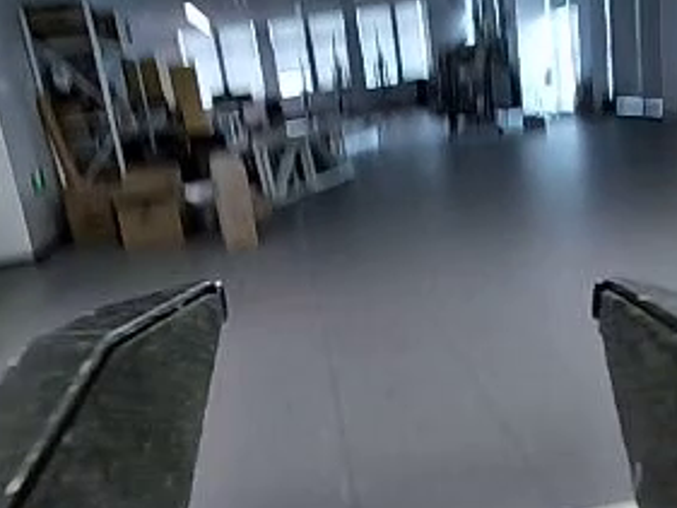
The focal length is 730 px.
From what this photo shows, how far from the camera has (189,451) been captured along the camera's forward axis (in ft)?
0.308

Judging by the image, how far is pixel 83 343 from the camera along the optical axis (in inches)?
3.05

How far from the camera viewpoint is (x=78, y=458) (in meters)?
0.068

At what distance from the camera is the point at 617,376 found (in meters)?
0.092

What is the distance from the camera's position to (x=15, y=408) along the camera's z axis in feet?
0.229

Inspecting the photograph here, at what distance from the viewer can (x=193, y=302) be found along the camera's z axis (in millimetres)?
97
